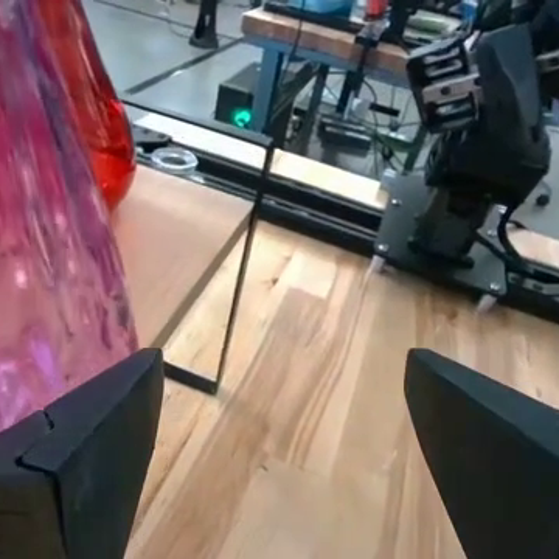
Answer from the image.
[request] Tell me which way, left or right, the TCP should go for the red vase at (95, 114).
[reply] Left, judging by the image.
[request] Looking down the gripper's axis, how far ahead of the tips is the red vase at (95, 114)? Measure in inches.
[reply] 4.2 inches from the fingertips.
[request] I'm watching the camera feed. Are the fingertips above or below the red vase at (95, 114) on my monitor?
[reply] The fingertips appear below the red vase at (95, 114) in the shot.
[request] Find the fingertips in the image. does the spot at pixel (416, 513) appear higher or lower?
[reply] The spot at pixel (416, 513) is lower in the image.
